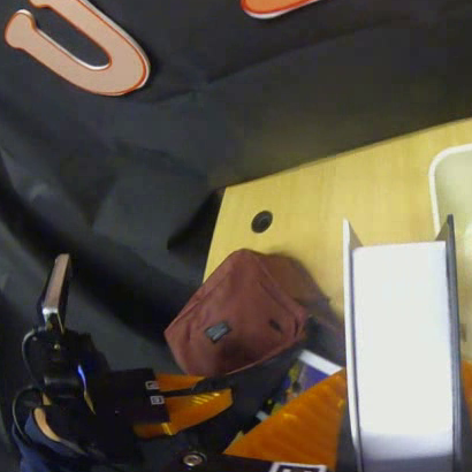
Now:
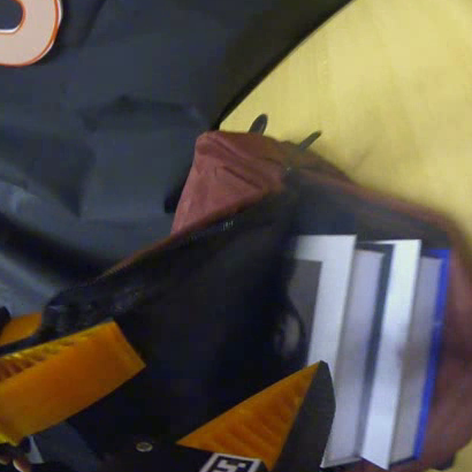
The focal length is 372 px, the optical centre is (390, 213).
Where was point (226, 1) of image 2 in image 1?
[275, 130]
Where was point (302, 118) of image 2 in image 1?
[303, 233]
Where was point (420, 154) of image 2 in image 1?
hidden
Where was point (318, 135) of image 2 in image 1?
[307, 252]
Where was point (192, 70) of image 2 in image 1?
[226, 156]
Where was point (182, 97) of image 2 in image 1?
[207, 171]
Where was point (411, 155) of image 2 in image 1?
hidden
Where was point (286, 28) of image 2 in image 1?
[307, 153]
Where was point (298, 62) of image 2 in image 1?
[306, 179]
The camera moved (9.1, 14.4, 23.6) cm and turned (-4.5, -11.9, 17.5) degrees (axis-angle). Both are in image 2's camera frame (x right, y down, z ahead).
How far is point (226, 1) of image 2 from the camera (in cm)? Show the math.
Match in image 1: (275, 130)
Lens distortion: too large to triangulate
Depth ≈ 35.7 cm
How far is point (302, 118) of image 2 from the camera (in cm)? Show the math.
Match in image 1: (303, 233)
Lens distortion: too large to triangulate
Depth ≈ 43.2 cm
